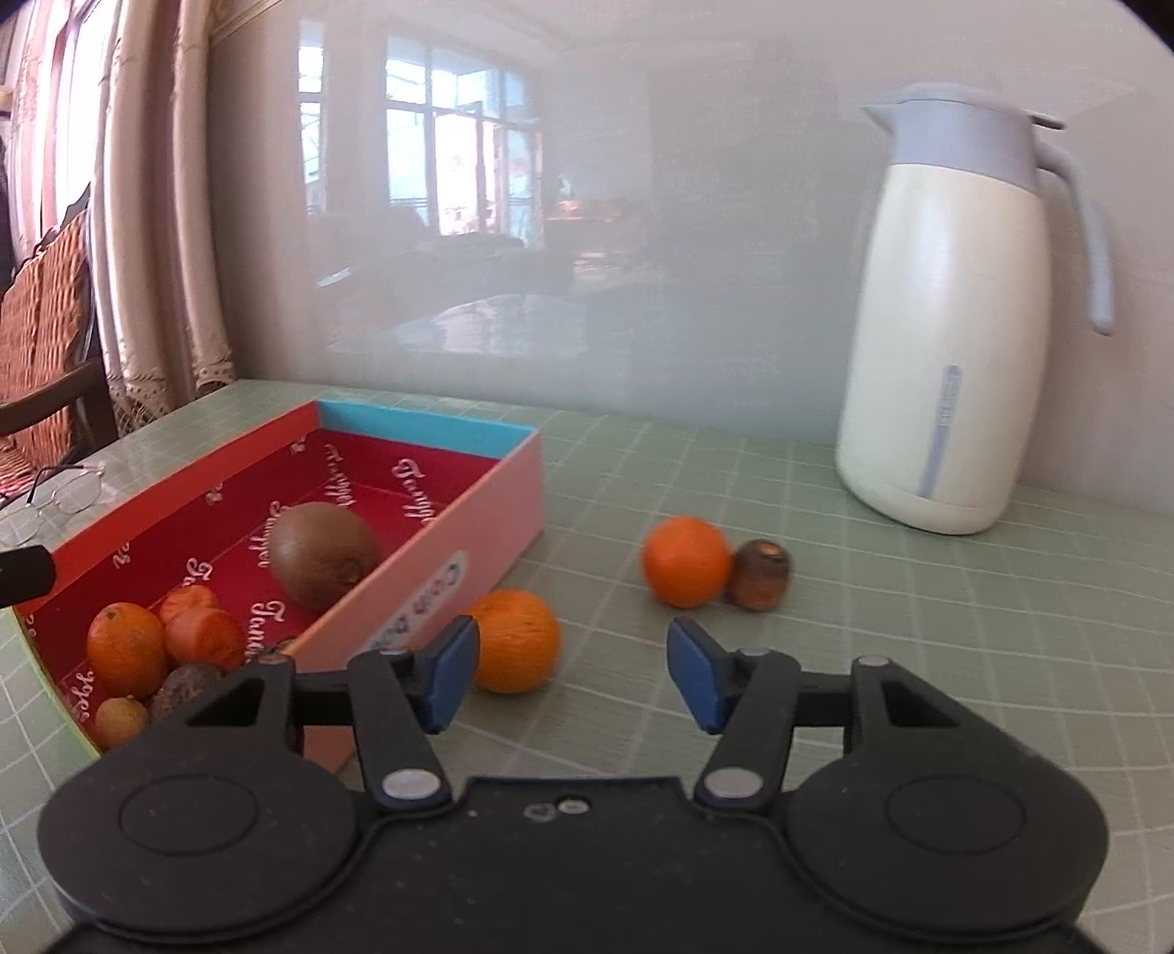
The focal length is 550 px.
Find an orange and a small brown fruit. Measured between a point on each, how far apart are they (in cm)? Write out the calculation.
Orange: at (513, 641), depth: about 17.7 cm
Small brown fruit: at (760, 574), depth: about 22.2 cm
Gap across the image: about 10.0 cm
Depth gap = 22.2 - 17.7 = 4.5 cm
Total distance = sqrt(gap across the image^2 + depth gap^2) = sqrt(10.0^2 + 4.5^2) = 11.0 cm
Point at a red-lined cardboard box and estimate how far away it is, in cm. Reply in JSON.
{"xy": [469, 506], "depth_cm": 21.2}
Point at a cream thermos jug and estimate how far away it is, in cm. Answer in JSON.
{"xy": [954, 329], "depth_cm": 22.5}
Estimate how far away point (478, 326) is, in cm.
49.2
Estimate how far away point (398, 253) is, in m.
0.490
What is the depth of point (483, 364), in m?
0.507
